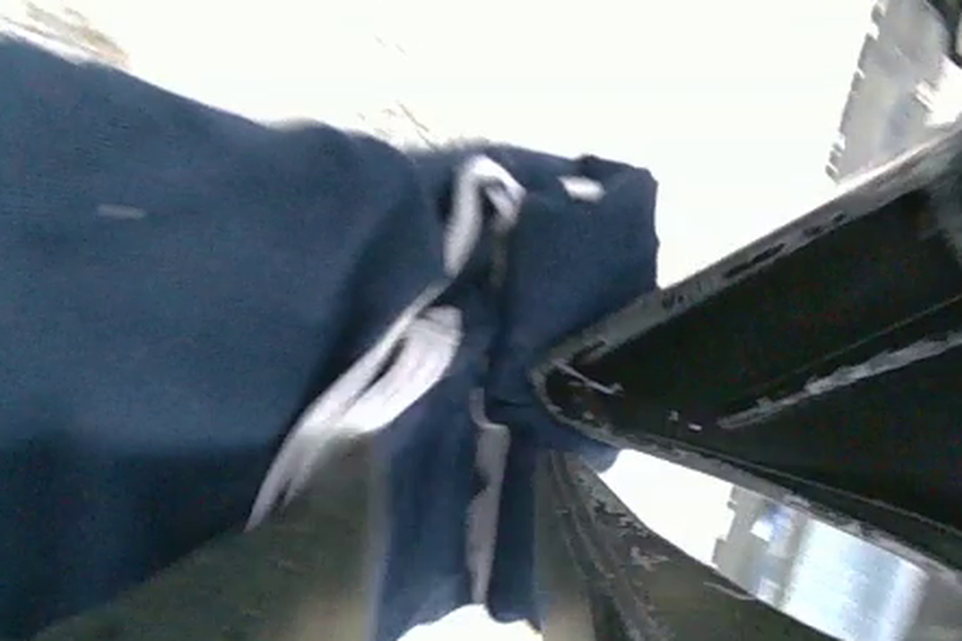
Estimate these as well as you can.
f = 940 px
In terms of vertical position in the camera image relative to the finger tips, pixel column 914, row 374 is further up.
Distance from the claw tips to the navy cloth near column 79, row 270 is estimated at 6.6 centimeters.
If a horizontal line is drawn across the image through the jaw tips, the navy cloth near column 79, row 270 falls above it.
